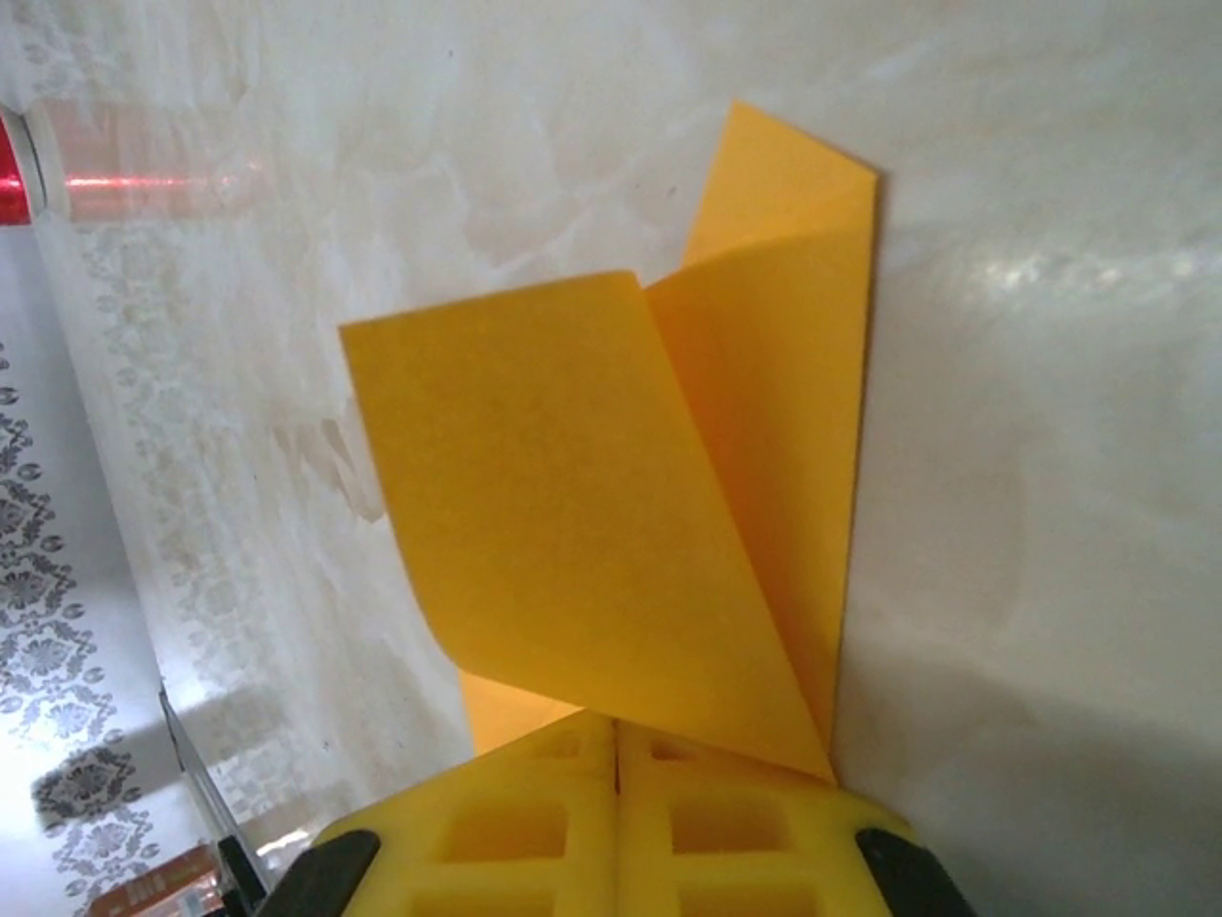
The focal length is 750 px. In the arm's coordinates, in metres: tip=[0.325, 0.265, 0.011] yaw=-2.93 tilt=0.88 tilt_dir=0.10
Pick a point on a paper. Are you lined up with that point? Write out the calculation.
Paper: pixel (571, 514)
Spot straight below the gripper: (636, 738)
Gap right in the picture ≈ 0.008 m (measured parallel to the ground, though from here the point appears left of the landing spot)
Gap up in the picture ≈ 0.038 m
Picture right, in the arm's axes = (cos(yaw), sin(yaw)) = (cos(-2.93), sin(-2.93)) = (-0.978, -0.210)
Picture up, in the arm's axes = (-sin(yaw), cos(yaw)) = (0.210, -0.978)
Move = gap right · picture right + gap up · picture up = 0.008 · (-0.978, -0.210) + 0.038 · (0.210, -0.978) = (0.000, -0.039) m
Goal = tip + move = (0.325, 0.265) + (0.000, -0.039) = (0.325, 0.226) m
Distance to move = √(0.000² + (-0.039)²) = 0.039 m
Lined up (within 0.02 m)? 0.039 ≥ 0.02, so no
